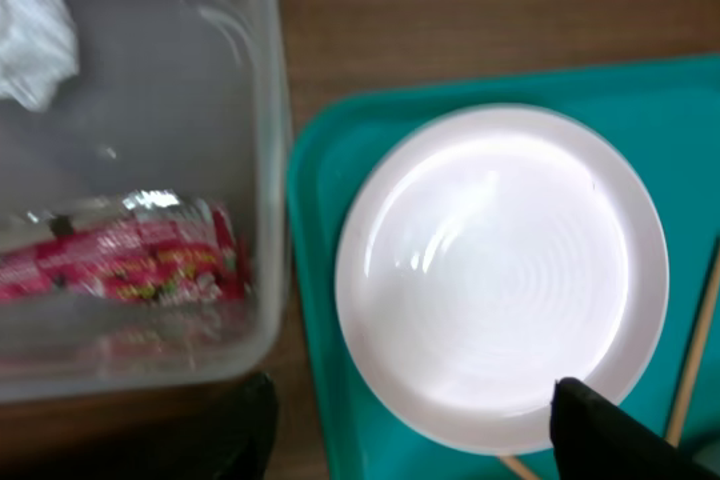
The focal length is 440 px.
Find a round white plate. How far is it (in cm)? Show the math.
Pixel: (502, 272)
Endpoints: (381, 400), (623, 158)
Span in pixels = √((623 - 381)² + (400 - 158)²) = 342 px
True span ≈ 18.3 cm
Depth = focal length · true span / span in pixels = 440 · 18.3 / 342 = 23.5 cm
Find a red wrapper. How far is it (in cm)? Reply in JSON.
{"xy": [115, 254], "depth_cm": 19.3}
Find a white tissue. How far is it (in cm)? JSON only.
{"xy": [28, 47], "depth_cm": 20.9}
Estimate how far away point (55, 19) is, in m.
0.212
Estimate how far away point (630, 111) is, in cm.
26.2
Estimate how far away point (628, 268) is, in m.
0.253
